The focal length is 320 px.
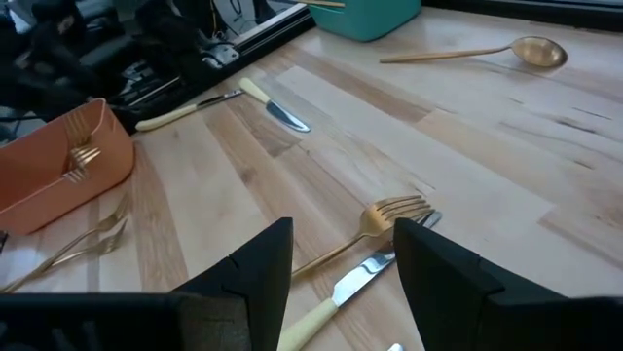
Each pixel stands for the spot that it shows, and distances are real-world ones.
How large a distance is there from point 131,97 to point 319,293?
569mm

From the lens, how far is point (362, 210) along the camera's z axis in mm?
277

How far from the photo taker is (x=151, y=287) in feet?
0.968

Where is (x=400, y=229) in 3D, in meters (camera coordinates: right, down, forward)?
(0.026, 0.016, 0.099)

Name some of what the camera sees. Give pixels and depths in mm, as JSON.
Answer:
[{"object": "gold fork", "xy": [80, 146], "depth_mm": 395}]

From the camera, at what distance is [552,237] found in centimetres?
20.9

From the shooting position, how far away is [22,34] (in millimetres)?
346

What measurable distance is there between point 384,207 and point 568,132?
0.556ft

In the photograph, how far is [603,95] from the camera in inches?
10.89

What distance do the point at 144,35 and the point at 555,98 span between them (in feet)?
1.808

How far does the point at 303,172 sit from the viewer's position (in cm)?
33.8

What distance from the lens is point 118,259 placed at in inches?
13.28

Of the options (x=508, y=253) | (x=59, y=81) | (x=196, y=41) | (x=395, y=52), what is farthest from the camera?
(x=196, y=41)

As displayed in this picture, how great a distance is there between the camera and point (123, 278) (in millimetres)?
316

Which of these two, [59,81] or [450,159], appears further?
[59,81]

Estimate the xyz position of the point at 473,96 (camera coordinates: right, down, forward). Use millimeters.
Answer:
(164, -85, 331)

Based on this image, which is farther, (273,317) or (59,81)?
(59,81)

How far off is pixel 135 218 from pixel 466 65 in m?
0.436
